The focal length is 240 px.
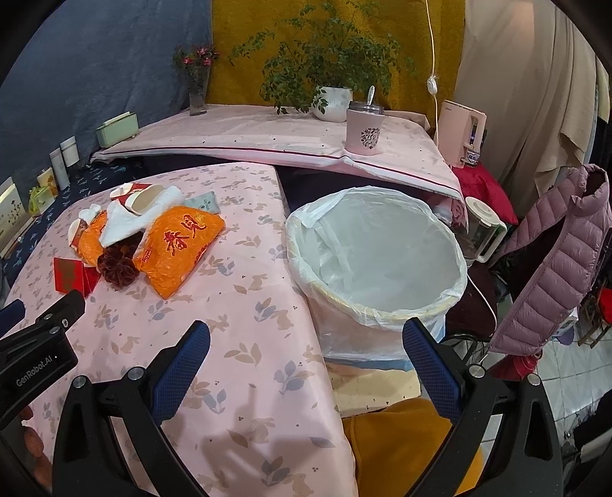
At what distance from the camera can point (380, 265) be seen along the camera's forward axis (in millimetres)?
455

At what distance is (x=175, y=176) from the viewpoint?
1.530 ft

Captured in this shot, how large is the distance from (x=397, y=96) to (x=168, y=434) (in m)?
1.182

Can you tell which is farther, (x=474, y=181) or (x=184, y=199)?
(x=474, y=181)

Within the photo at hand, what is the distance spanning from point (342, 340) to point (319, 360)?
57 mm

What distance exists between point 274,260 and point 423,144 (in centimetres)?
66.8

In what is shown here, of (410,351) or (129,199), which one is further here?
(129,199)

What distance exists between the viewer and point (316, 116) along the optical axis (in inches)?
30.49

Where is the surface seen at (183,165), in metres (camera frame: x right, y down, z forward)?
(-0.372, -0.273, 0.604)

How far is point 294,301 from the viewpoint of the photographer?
237 millimetres

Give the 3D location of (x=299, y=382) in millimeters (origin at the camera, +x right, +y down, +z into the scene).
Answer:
(-7, 104, 178)

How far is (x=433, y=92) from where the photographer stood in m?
0.534

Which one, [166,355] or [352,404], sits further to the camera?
[352,404]

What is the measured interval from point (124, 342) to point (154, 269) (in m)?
0.091

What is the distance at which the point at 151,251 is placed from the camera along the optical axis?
238 millimetres

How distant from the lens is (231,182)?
1.435ft

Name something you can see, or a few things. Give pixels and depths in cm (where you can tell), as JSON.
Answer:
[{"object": "pink jacket", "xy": [554, 260]}, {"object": "orange bag", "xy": [178, 245], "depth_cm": 25.1}]

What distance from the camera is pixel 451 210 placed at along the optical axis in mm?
456
